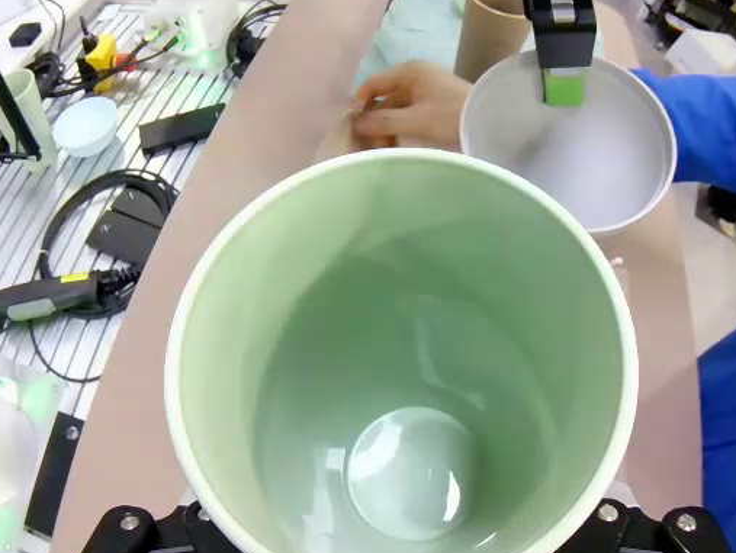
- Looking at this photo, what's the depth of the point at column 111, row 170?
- 29.3 in
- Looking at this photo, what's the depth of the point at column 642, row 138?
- 10.0 in
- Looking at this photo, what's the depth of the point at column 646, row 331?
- 20.2 in
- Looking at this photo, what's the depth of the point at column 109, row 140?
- 29.6 in
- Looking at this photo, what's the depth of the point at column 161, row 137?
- 30.3 in
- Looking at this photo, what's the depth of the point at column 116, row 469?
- 15.8 in
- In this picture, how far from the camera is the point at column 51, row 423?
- 21.3 in
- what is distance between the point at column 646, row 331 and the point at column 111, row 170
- 30.4 in
